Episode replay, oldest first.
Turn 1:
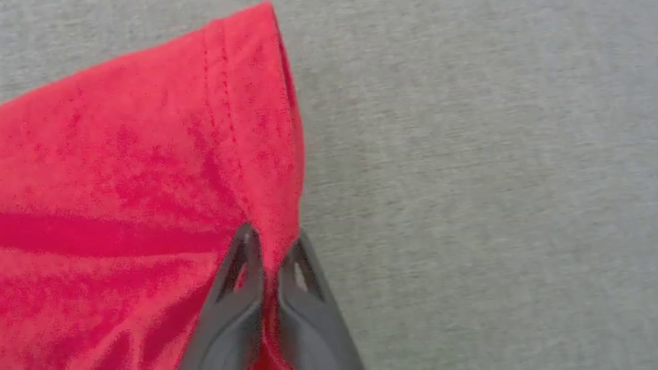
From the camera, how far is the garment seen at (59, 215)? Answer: 0.11m
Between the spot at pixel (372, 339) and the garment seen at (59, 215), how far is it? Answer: 0.10m
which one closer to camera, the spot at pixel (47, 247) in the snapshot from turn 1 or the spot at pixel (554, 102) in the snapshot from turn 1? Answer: the spot at pixel (47, 247) in the snapshot from turn 1
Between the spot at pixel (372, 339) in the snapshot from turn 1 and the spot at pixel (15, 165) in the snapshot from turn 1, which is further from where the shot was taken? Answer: the spot at pixel (372, 339) in the snapshot from turn 1
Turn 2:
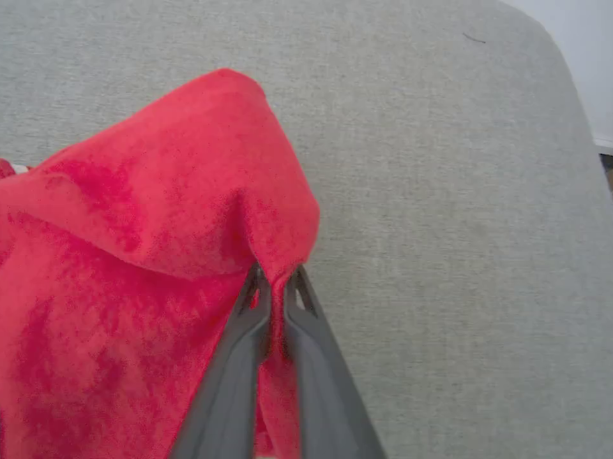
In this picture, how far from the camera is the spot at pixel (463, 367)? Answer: 0.17m
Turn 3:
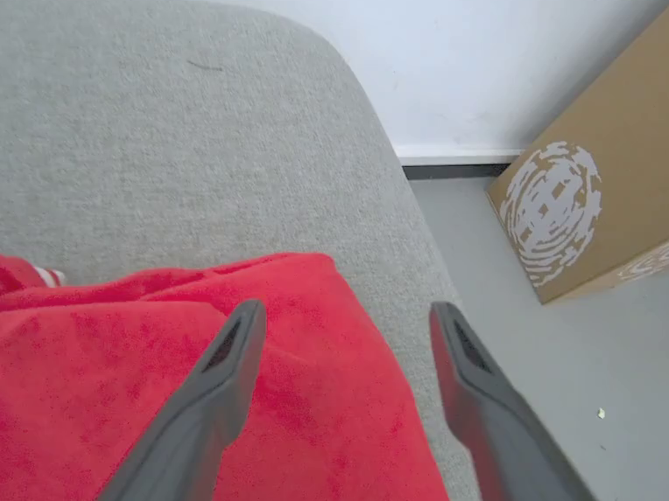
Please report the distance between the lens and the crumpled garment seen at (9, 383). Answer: 0.12m
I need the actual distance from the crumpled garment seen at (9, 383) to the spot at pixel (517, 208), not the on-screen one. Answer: 0.76m
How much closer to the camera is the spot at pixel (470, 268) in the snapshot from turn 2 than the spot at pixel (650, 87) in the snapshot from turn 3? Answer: 0.34m
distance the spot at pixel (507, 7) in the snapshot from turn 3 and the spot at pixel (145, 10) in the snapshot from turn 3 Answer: 0.43m
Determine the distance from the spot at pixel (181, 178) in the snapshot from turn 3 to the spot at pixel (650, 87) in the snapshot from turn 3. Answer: 0.60m
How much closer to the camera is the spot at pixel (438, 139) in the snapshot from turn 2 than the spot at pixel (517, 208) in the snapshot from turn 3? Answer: 0.54m
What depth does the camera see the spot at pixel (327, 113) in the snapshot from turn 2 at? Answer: 0.21m
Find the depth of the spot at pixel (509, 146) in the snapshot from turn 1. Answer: 0.17m
